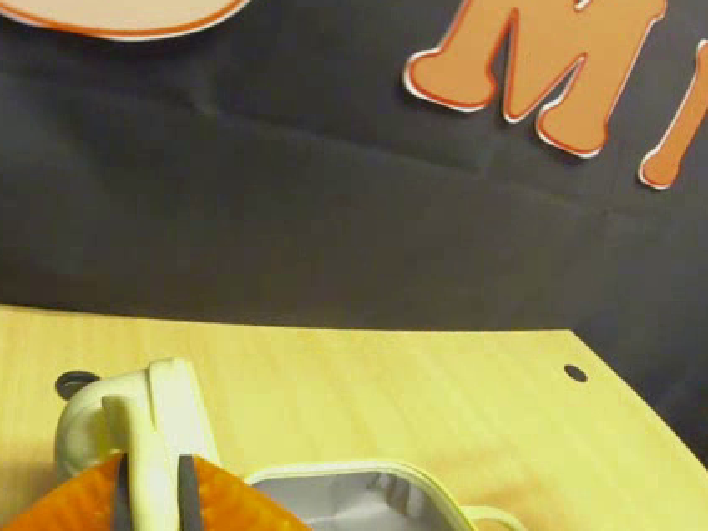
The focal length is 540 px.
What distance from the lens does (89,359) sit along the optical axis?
1.902 feet

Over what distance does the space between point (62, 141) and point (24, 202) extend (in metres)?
0.095

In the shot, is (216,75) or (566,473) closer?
(216,75)

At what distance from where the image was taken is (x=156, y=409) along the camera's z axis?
0.153 metres

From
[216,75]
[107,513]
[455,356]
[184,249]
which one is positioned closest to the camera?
[107,513]

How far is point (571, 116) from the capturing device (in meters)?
0.655

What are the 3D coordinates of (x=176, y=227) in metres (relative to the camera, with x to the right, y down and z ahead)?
(-0.198, -0.048, 0.571)

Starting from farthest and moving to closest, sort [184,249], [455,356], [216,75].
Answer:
[455,356], [184,249], [216,75]

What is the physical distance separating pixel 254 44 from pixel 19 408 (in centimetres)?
48.9

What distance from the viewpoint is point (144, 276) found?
613mm

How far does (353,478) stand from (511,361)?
21.54 inches

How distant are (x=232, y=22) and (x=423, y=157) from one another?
0.287 metres

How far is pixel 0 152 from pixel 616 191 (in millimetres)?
893

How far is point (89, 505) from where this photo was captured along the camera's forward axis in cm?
10.4

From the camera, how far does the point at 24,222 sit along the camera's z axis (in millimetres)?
487

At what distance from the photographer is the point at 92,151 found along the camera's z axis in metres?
0.460

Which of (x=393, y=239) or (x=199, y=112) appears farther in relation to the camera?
(x=393, y=239)

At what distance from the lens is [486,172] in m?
0.673

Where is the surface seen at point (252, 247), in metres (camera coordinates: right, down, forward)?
(-0.122, -0.024, 0.636)

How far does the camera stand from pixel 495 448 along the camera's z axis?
728 millimetres

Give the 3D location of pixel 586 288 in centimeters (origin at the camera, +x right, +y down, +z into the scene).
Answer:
(48.6, 5.4, 102.5)

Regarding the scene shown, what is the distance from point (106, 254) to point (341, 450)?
39.2 cm

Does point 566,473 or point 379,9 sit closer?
point 379,9
